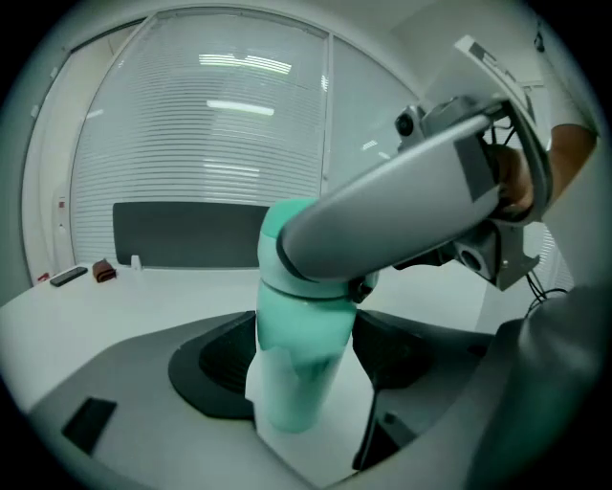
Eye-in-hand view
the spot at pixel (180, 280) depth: 15.0 inches
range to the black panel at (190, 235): 17.6 inches
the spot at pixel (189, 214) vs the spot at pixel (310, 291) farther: the spot at pixel (189, 214)
